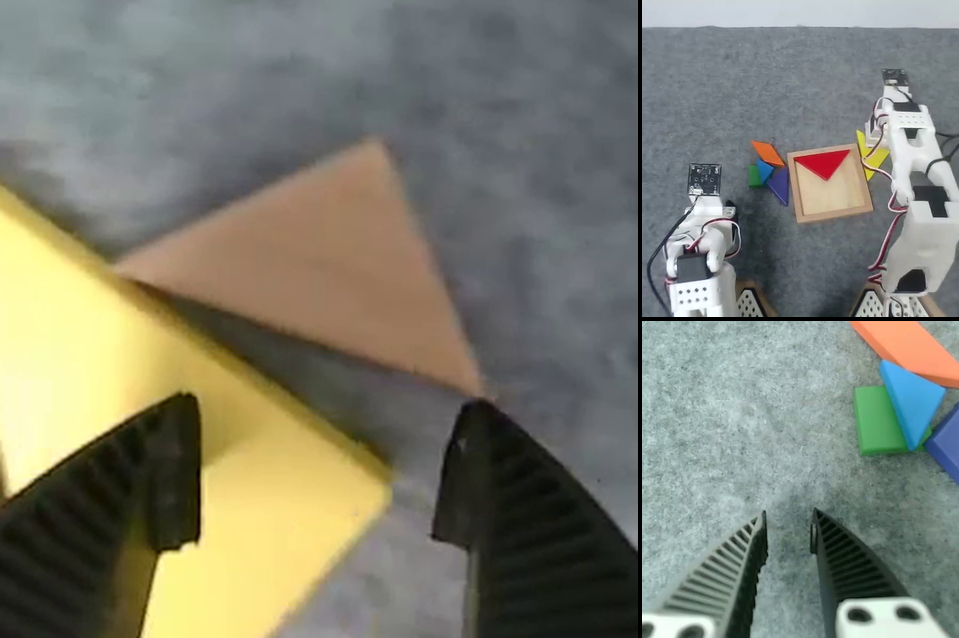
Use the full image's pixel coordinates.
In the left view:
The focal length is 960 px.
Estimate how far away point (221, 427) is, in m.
0.123
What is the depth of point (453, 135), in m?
0.118
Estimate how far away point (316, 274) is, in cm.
12.1
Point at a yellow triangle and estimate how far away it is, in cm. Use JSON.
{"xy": [82, 355], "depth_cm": 12.1}
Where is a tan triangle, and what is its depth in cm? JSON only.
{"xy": [322, 265], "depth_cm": 12.0}
